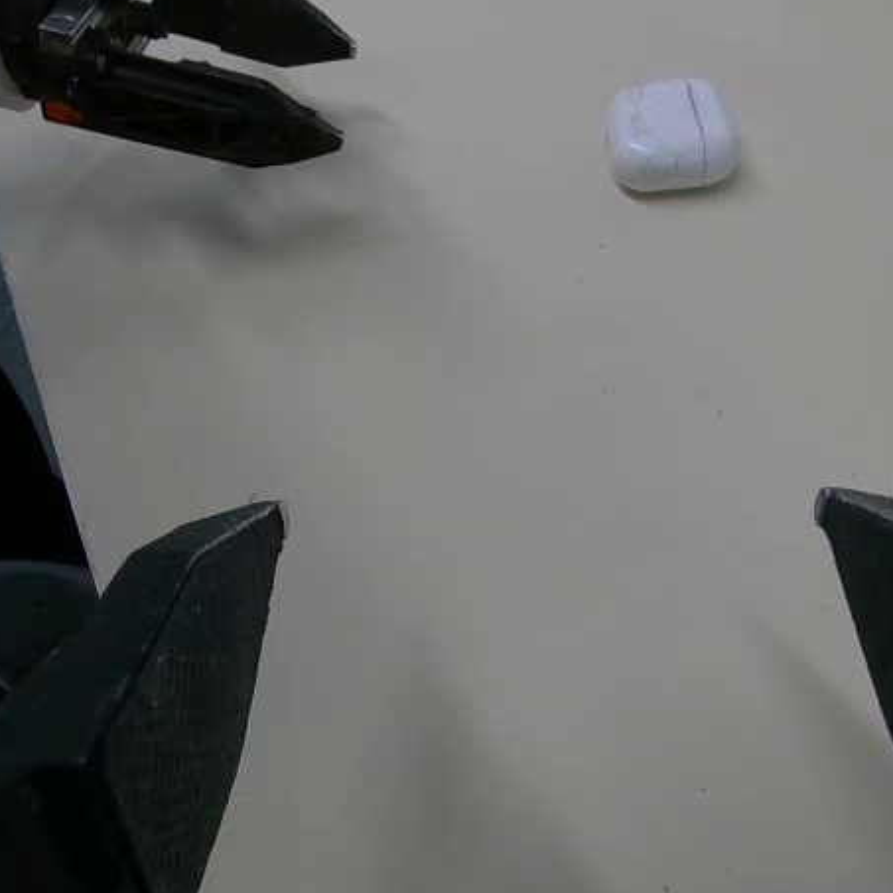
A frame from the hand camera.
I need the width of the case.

Approximately 4.2 centimeters

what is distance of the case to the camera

Approximately 25.8 centimeters

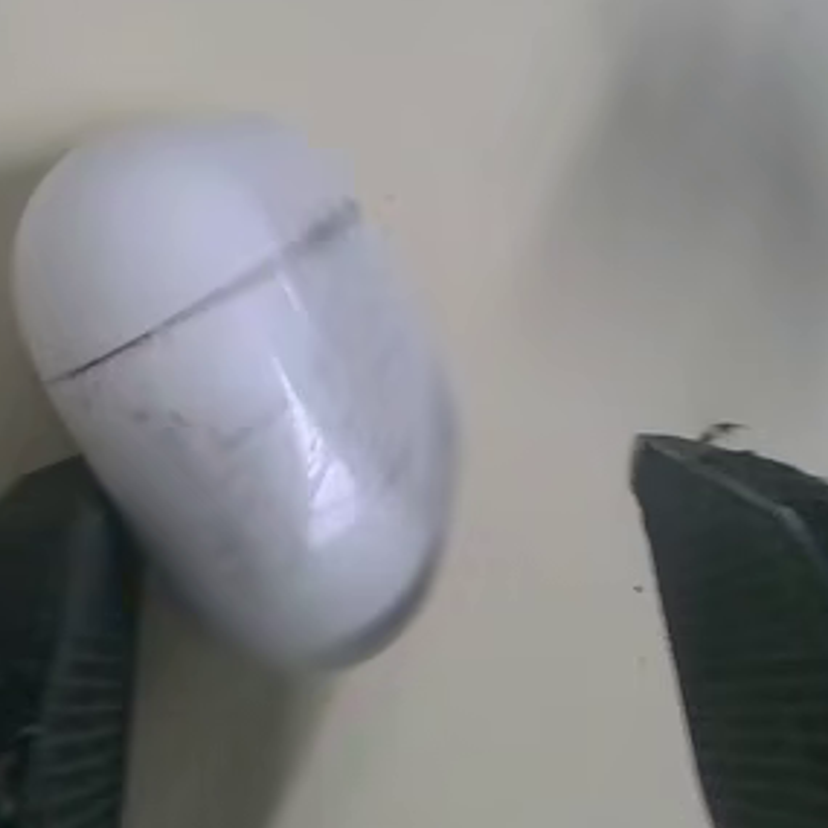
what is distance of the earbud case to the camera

Approximately 8.2 centimeters

